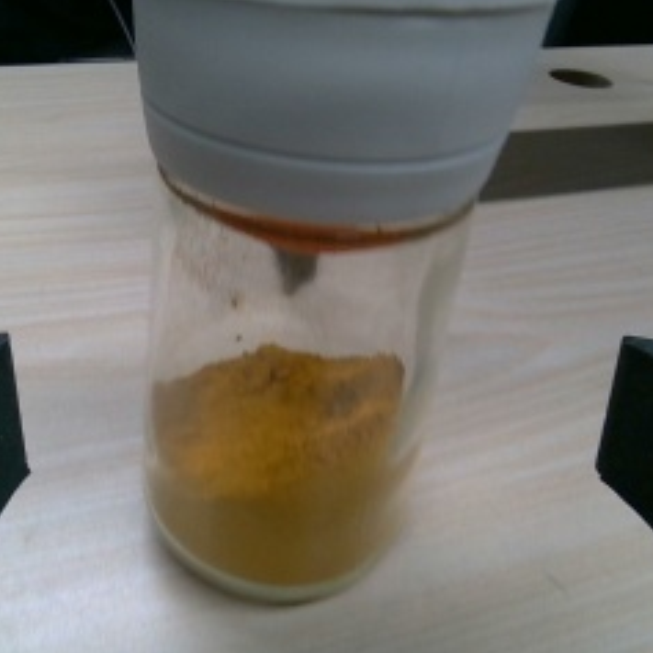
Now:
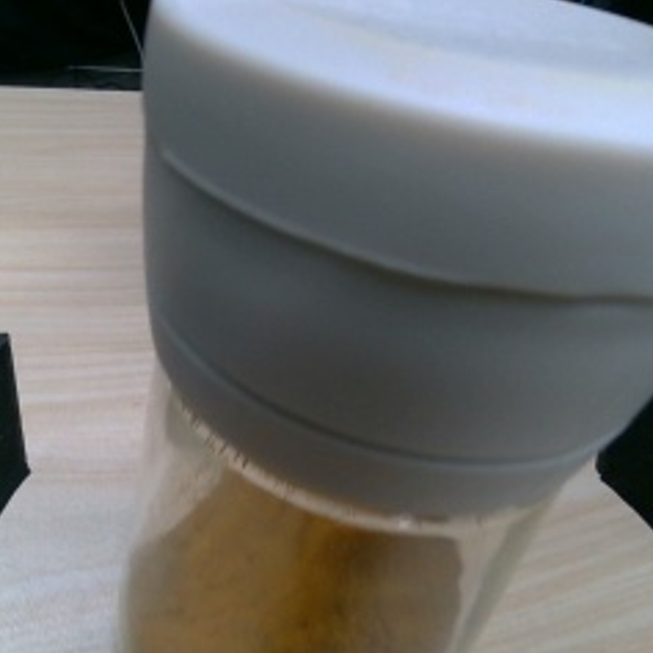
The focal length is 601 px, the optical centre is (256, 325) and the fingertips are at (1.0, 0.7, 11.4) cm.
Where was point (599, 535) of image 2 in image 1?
[568, 392]
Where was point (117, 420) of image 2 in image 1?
[132, 328]
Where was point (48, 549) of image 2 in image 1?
[81, 426]
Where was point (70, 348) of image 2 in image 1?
[87, 275]
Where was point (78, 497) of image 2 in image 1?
[104, 387]
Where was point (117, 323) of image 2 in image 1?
[126, 253]
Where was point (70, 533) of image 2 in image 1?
[97, 415]
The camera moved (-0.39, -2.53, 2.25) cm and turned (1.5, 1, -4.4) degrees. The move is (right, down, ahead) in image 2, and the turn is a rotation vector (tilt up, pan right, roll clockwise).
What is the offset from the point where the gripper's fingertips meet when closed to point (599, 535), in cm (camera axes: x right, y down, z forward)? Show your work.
Same point in image 1: (568, 392)
Lens distortion: small
Without the rotation = (568, 392) rotated by (-1.5, -1, 4.4) degrees = (549, 431)
Disparity in y = 431 − 535 = -104 px
Pixels from centre = 431 − 325 = 106 px
Depth = (focal length × move down − pixels from centre × move ahead) / disparity = (601 × (-2.53) − 106 × 2.25) / (-104) = (-1520.53 − 238.5) / (-104) = -1759.03 / (-104) = 16.9 cm
Right of the camera = (x − centre x) × depth / focal length = (599 − 256) × 16.9 / 601 = 9.6 cm
Down from the camera = (y − centre y) × depth / focal length = (535 − 325) × 16.9 / 601 = 5.9 cm
Offset = (right, down, depth) − fingertips = (9.6, 5.9, 16.9) − (1.0, 0.7, 11.4) = (8.6, 5.2, 5.5) cm
If I closed now, would that point be between the fingertips? no
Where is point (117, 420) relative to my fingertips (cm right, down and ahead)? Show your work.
Same point in image 1: (132, 328)
Lens distortion: small
Without the rotation = (132, 328) rotated by (-1.5, -1, 4.4) degrees = (121, 334)
Disparity in y = 334 − 420 = -86 px
Pixels from centre = 334 − 325 = 9 px
Depth = (focal length × move down − pixels from centre × move ahead) / disparity = (601 × (-2.53) − 9 × 2.25) / (-86) = (-1520.53 − 20.25) / (-86) = -1540.78 / (-86) = 17.9 cm
Right of the camera = (x − centre x) × depth / focal length = (117 − 256) × 17.9 / 601 = -4.1 cm
Down from the camera = (y − centre y) × depth / focal length = (420 − 325) × 17.9 / 601 = 2.8 cm
Offset = (right, down, depth) − fingertips = (-4.1, 2.8, 17.9) − (1.0, 0.7, 11.4) = (-5.1, 2.1, 6.5) cm
If I closed now, would that point be between the fingertips? no
